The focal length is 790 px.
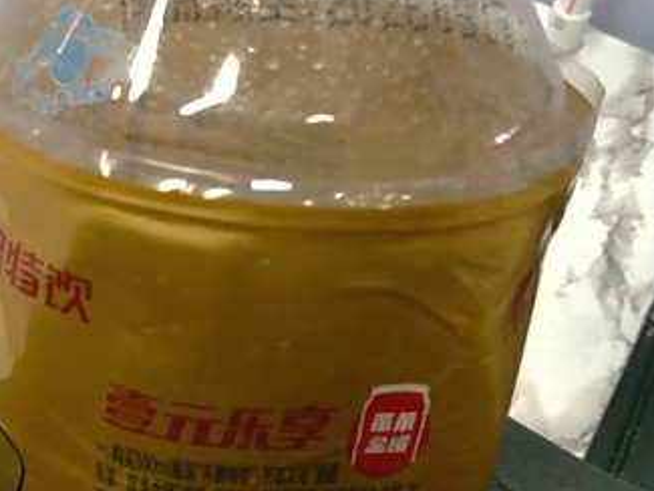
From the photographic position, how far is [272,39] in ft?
0.224

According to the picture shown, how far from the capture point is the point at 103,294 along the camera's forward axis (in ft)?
0.208

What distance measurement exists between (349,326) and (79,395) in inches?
0.96

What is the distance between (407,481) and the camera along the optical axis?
7.5cm

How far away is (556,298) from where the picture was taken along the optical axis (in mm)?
601

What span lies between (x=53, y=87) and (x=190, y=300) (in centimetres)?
2.3

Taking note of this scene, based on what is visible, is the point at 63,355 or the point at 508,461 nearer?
the point at 63,355

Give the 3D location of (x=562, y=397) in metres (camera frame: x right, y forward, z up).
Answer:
(0.161, 0.556, -0.105)

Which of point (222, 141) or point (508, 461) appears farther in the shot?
point (508, 461)

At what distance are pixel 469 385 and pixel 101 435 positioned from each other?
34mm

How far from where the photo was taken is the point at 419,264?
0.066 metres

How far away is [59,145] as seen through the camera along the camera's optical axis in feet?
0.202

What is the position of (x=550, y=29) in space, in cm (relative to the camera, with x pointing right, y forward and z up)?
(20.2, 73.8, 19.7)

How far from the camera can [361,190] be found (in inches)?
2.49

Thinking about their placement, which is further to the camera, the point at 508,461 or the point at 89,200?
the point at 508,461

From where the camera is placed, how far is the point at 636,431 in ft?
1.806

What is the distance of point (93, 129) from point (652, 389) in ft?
1.879

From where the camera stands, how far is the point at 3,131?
6.3cm

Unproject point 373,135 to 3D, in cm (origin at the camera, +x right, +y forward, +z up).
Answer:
(0.4, 6.7, 0.9)
